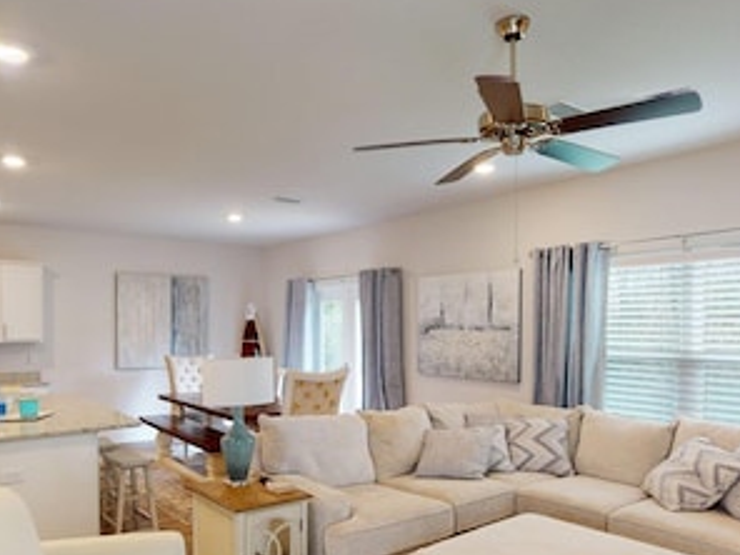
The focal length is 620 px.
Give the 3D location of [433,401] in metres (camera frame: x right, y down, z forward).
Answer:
(0.58, 1.18, 5.75)

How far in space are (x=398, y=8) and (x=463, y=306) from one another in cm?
345

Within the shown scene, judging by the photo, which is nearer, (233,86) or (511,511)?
(233,86)

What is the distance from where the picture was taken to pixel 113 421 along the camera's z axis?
3.55 meters

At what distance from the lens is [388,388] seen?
6.04m

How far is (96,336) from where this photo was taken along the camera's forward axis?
22.9ft

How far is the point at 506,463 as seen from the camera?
13.2 ft

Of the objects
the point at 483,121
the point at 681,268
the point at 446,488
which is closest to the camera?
the point at 483,121

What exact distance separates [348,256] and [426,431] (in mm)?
3174

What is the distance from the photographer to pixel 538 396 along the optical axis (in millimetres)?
4819

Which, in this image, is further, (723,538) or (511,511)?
(511,511)

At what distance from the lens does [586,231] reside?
4675 mm

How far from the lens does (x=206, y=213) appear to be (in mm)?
5959

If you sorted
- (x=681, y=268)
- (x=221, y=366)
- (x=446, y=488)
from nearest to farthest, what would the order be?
(x=221, y=366) < (x=446, y=488) < (x=681, y=268)

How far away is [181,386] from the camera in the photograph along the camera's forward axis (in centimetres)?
667

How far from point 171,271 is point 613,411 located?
5332 mm

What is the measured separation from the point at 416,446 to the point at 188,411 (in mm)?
3062

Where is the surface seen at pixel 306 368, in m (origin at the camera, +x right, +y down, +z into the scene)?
(-0.78, 1.11, 7.26)

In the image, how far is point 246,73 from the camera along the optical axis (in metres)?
2.82

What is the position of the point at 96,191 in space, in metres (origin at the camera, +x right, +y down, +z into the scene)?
(-2.25, -0.68, 5.02)

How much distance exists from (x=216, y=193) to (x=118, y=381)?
10.6 feet

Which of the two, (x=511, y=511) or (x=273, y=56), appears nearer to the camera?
(x=273, y=56)

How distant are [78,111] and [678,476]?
3.70 meters
